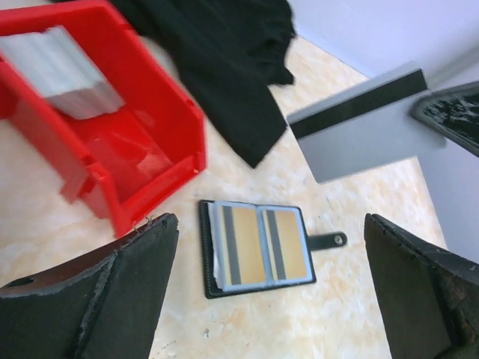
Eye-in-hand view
Work out how far left or right the glossy red plastic bin at x=126, y=155 is from the claw.
Roughly 14.6 cm to the left.

Forward gap along the approach axis between gripper tips and the glossy red plastic bin at x=126, y=155?
Approximately 14.8 cm.

